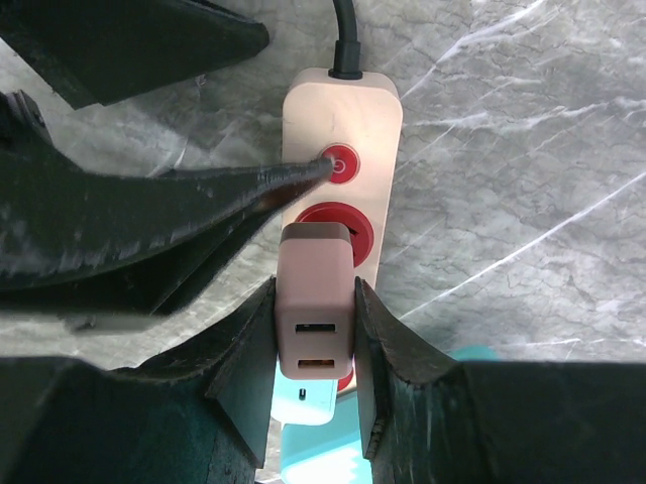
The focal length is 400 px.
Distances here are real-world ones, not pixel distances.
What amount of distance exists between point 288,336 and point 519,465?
0.336ft

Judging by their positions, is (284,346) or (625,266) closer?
(284,346)

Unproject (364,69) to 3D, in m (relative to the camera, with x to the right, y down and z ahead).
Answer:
(0.014, -0.072, 0.167)

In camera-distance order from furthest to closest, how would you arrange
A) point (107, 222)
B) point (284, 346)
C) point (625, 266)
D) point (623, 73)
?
point (625, 266)
point (623, 73)
point (284, 346)
point (107, 222)

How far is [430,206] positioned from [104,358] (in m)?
0.240

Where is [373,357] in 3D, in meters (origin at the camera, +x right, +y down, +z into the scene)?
(0.009, 0.024, 0.082)

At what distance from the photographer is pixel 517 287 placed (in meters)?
0.225

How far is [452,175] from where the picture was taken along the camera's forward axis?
0.626ft

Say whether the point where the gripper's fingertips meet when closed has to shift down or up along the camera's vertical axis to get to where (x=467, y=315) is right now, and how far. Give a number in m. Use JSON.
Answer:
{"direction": "down", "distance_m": 0.027}

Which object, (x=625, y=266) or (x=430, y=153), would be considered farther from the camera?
(x=625, y=266)

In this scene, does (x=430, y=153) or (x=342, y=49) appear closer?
(x=342, y=49)

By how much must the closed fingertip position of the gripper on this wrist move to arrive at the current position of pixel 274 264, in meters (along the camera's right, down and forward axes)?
(-0.026, -0.005, 0.074)

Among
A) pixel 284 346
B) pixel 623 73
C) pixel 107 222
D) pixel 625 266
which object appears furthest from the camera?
pixel 625 266

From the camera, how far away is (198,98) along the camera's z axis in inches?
6.92

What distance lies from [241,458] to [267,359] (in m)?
0.029

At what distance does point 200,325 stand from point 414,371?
208mm

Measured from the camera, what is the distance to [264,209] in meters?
0.137

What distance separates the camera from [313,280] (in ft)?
0.419

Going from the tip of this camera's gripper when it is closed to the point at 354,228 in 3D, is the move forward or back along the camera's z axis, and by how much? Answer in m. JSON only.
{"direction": "forward", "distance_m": 0.022}

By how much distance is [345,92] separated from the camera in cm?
14.5

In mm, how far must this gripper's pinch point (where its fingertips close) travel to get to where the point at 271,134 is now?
78

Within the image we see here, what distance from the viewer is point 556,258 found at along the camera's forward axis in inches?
8.40

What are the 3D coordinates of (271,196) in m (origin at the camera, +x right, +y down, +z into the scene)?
(-0.019, -0.014, 0.126)

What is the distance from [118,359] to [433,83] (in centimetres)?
26.3

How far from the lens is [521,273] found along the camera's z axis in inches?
8.65

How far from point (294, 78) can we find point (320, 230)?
0.071m

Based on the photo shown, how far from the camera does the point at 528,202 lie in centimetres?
19.6
